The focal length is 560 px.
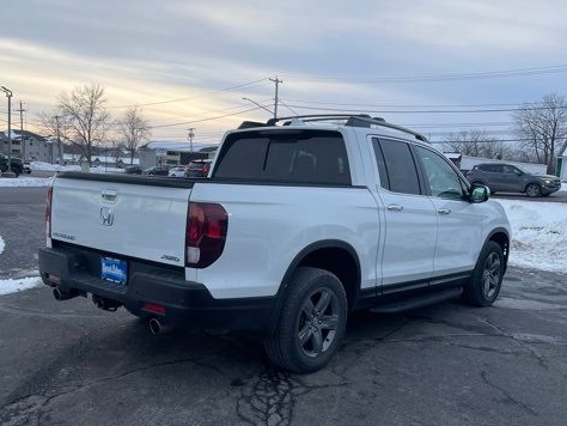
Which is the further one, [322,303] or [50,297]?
[50,297]

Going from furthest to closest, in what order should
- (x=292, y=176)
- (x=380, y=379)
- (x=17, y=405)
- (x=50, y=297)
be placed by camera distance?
(x=50, y=297) > (x=292, y=176) > (x=380, y=379) > (x=17, y=405)

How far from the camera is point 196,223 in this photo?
3.58 meters

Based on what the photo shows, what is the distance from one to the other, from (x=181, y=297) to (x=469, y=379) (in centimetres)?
251

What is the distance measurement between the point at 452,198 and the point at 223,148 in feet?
8.39

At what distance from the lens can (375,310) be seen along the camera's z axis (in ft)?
16.8

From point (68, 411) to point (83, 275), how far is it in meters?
1.12

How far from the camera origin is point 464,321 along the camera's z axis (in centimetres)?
641

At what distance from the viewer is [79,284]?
4.24 metres

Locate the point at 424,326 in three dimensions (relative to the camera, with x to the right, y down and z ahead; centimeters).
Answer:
(151, 122, 610)

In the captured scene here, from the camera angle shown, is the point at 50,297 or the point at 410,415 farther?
the point at 50,297

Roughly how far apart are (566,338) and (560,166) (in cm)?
6121

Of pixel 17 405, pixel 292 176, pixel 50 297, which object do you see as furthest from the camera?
pixel 50 297

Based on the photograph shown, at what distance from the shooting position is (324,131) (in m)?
5.15

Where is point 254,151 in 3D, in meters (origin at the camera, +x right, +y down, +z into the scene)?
(-0.30, -0.61, 5.65)

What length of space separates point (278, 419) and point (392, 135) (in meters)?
3.03

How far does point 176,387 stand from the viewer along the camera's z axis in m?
4.02

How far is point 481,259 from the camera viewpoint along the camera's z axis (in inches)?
272

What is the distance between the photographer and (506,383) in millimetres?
4519

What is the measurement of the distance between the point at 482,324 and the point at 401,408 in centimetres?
275

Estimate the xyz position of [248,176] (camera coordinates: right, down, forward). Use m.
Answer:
(-0.36, -0.36, 5.62)

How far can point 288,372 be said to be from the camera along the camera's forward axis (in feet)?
14.5

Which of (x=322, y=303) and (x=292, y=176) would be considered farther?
(x=292, y=176)
